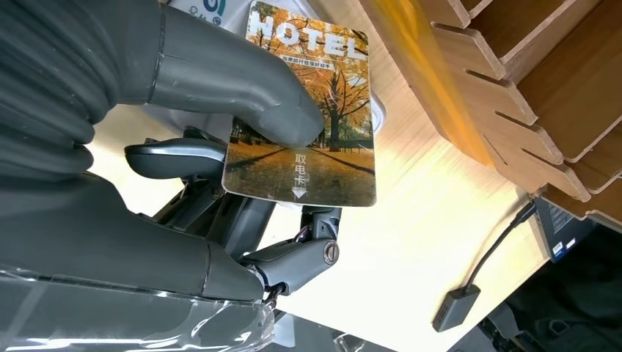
camera distance difference point (502,221) vs point (508,31): 10.1 inches.
camera distance difference point (401,93) vs point (436,38): 3.3 inches.
camera distance difference point (488,252) vs point (127,188): 7.5 inches.
point (435,89) depth value: 7.7 inches.
point (435,89) to point (127,188) dist: 8.1 inches.
